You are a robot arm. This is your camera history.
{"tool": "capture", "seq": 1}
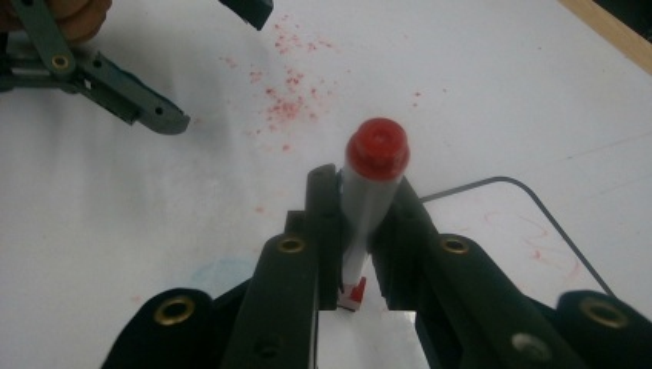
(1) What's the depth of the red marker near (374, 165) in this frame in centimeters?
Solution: 6.9
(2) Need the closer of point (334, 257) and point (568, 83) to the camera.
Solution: point (334, 257)
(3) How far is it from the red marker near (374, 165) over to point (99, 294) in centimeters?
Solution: 14.7
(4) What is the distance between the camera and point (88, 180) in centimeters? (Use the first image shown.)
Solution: 17.9
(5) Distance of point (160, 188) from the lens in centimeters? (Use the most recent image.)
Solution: 18.1
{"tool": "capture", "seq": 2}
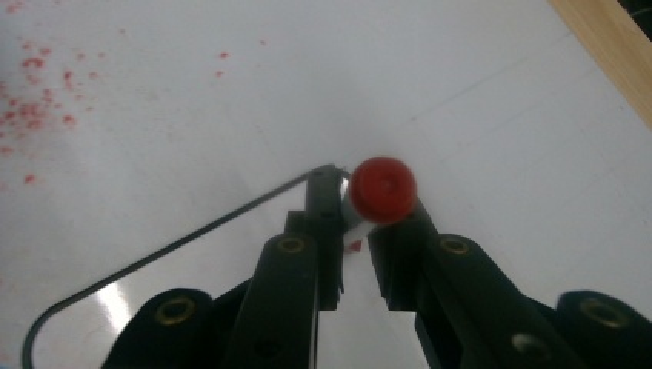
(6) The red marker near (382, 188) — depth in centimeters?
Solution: 7.1
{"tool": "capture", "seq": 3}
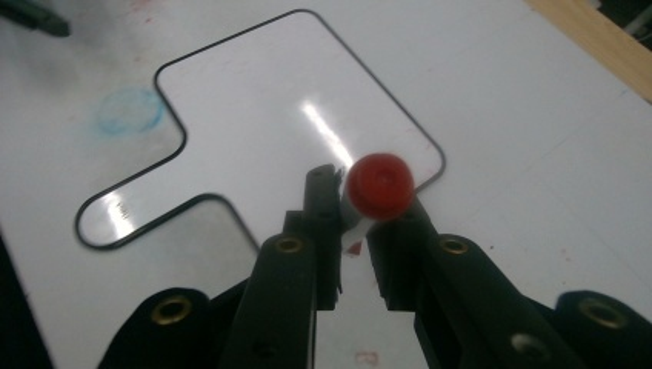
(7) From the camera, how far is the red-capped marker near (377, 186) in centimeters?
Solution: 7.1
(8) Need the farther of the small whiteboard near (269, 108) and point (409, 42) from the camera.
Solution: point (409, 42)
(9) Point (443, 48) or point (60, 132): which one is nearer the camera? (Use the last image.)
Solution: point (60, 132)
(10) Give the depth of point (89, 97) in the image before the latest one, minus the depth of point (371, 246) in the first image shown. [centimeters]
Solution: 7.2
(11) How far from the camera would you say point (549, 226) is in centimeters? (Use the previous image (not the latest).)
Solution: 19.6
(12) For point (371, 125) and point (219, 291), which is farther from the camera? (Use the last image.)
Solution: point (371, 125)
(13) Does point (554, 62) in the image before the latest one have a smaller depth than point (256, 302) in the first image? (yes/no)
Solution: No
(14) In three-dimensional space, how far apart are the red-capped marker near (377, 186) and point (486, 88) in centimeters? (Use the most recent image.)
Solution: 28.0
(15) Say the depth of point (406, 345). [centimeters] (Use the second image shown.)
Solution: 15.9
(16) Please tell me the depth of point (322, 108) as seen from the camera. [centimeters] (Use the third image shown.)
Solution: 27.1
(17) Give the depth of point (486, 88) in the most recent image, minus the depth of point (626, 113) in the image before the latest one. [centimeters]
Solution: 6.8
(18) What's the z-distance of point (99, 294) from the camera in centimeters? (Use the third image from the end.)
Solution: 14.9
